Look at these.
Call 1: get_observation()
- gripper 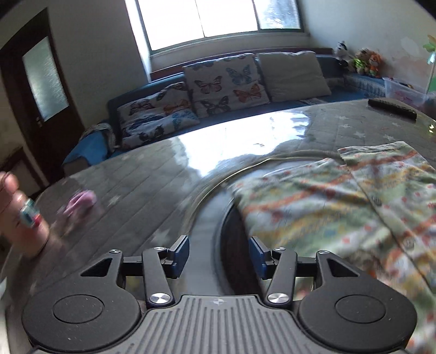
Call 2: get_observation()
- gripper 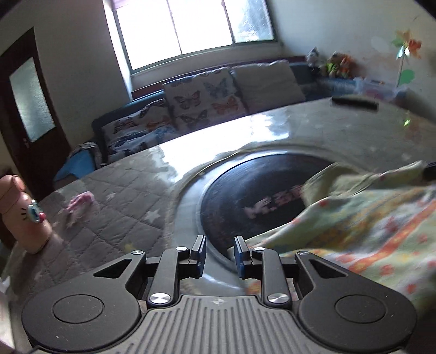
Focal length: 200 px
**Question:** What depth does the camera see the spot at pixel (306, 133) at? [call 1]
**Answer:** About 355 mm.

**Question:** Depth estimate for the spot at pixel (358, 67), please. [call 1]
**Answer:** About 1352 mm.

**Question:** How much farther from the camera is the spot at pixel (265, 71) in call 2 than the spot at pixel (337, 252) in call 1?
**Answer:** 1455 mm.

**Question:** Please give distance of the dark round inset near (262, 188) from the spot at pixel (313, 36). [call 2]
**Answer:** About 2487 mm.

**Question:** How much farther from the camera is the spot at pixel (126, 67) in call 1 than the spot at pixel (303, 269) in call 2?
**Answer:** 1347 mm.

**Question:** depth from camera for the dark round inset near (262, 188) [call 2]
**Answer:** About 279 mm.

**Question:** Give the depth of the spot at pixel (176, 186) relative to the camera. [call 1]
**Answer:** About 304 mm.

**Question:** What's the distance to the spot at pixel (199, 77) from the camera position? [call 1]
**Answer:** About 1441 mm.

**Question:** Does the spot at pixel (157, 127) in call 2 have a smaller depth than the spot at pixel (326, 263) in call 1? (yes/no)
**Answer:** No.

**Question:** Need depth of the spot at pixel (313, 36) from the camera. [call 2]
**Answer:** About 1652 mm.

